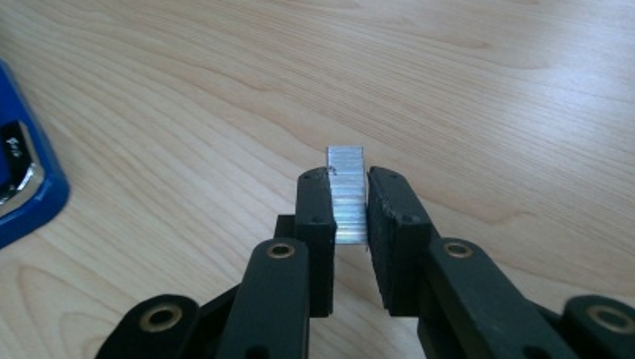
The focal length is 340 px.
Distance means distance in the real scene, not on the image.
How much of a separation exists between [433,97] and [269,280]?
0.470 feet

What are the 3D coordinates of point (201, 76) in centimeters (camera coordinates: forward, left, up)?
(19.4, 6.5, 5.8)

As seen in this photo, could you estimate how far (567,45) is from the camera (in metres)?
0.190

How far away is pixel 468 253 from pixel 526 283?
70 millimetres

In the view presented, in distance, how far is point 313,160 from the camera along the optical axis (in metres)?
0.156

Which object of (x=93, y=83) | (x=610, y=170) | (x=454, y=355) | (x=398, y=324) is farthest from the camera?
(x=93, y=83)

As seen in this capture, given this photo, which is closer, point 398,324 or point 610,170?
point 398,324

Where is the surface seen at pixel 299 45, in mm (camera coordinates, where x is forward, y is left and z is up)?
(204, 11, 80)

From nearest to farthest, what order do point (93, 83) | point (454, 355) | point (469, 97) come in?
point (454, 355) → point (469, 97) → point (93, 83)

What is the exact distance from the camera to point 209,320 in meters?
0.062

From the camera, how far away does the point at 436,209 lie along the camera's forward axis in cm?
13.8

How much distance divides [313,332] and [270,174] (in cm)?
6.8

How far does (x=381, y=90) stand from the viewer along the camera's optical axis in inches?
6.99

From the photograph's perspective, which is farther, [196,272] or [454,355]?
[196,272]

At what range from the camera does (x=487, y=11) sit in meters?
0.211

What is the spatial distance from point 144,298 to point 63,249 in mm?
44

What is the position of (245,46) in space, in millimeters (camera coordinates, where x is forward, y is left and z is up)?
(207, 43, 80)

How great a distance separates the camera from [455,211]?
0.137m

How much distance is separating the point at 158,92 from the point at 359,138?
0.113 metres

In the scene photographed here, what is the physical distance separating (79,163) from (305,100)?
0.371 feet

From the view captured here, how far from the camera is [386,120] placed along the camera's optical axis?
0.544ft

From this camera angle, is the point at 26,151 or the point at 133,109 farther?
the point at 133,109

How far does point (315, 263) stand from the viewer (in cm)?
7.5
